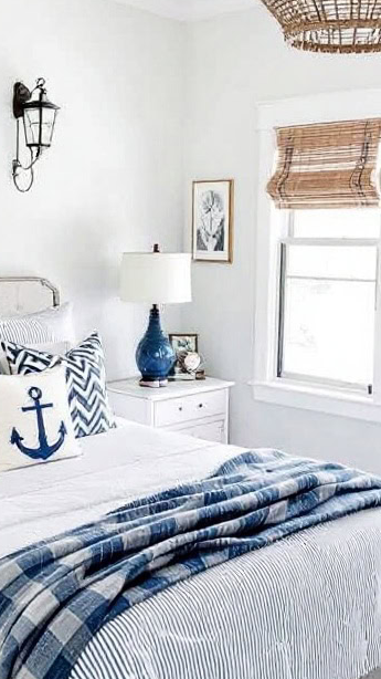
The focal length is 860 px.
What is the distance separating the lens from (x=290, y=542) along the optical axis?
7.74 ft

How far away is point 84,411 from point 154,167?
1.97 m

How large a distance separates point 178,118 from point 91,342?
1.91 m

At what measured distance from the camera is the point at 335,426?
4.50 m

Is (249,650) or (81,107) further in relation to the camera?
(81,107)

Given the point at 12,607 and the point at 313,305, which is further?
the point at 313,305

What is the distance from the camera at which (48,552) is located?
6.84 ft

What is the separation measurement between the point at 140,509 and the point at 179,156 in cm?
308

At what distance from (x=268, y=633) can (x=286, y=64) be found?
3223 millimetres

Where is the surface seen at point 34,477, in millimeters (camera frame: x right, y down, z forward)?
(-522, 461, 2862)

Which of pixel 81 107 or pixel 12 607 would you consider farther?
pixel 81 107

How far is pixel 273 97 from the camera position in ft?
15.1

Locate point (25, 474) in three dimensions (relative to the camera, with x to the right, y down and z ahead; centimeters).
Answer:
(-56, 46, 288)

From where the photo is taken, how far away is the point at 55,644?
1863mm

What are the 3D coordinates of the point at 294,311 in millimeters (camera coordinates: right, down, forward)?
(567, -154, 4731)

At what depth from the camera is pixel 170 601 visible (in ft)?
6.58

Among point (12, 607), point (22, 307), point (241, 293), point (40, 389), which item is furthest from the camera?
point (241, 293)

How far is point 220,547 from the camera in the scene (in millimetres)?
2232

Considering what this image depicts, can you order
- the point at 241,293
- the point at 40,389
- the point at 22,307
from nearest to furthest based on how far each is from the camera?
the point at 40,389
the point at 22,307
the point at 241,293

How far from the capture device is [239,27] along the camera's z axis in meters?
4.71

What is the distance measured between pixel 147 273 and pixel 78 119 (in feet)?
2.86

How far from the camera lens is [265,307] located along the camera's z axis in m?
4.75

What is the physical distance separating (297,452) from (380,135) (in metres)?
1.70
